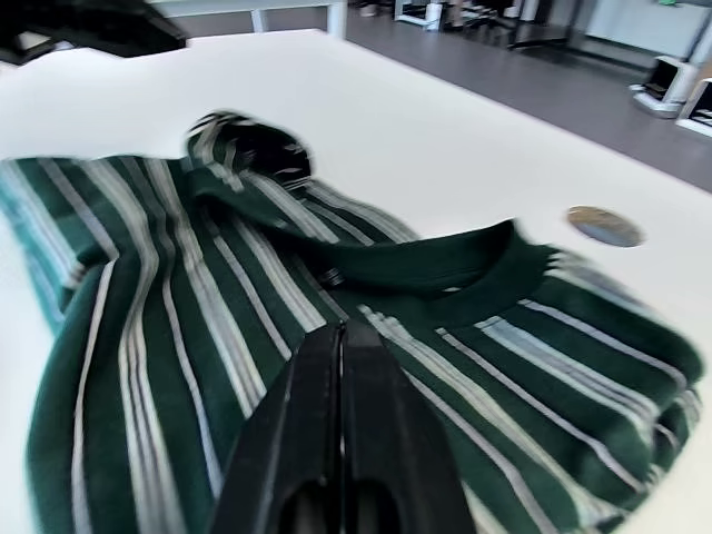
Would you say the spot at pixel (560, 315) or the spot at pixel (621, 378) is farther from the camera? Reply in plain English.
The spot at pixel (560, 315) is further.
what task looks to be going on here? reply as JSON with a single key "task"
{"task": "handling a crumpled garment on a table, possibly to flatten or fold it"}
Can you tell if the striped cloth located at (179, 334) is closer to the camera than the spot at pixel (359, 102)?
yep
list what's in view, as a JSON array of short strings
["striped green garment", "white table", "round disc in tabletop", "black gripper fingers", "grey floor"]
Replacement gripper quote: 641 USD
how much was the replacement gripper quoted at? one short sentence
The replacement gripper was quoted at 641 USD.
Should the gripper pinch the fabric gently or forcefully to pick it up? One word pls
Gently
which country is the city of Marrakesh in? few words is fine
Morocco, in North Africa
